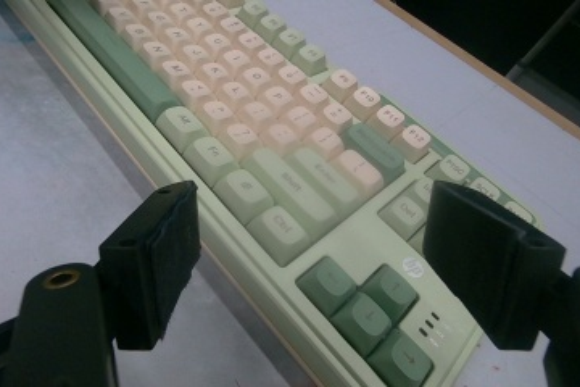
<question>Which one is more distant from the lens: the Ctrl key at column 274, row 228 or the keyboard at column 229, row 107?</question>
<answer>The keyboard is more distant.</answer>
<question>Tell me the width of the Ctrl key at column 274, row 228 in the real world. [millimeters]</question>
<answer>I'd put it at 22 millimeters.</answer>
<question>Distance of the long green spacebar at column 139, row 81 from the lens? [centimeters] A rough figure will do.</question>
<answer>Somewhere near 18 centimeters.</answer>
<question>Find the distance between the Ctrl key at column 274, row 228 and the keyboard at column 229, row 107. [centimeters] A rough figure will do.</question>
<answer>Around 8 centimeters.</answer>
